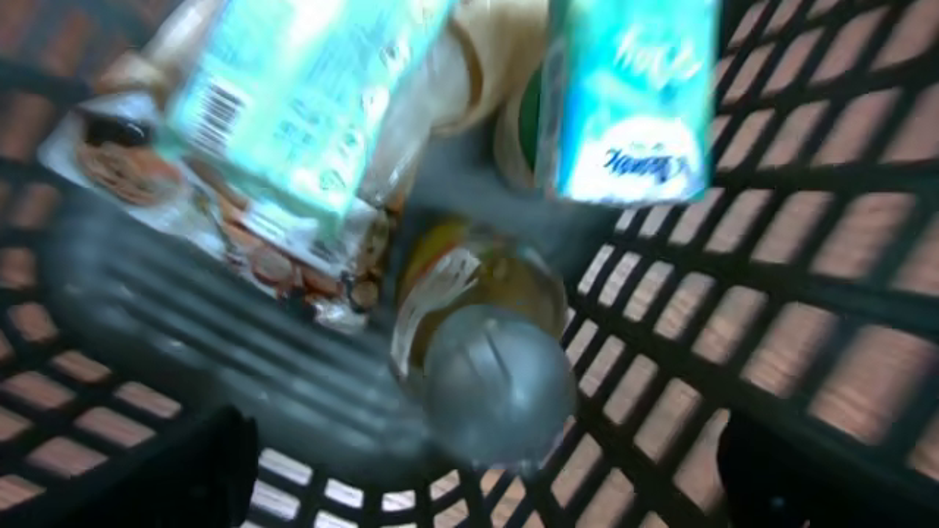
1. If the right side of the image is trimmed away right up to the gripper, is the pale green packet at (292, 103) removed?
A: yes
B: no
B
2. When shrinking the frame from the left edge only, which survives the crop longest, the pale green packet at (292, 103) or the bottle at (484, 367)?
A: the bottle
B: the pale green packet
A
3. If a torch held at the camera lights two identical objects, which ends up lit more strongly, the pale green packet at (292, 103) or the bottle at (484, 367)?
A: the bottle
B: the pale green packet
A
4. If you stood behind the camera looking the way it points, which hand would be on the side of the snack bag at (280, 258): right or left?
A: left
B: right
A
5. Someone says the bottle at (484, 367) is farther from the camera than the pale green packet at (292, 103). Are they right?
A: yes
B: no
B
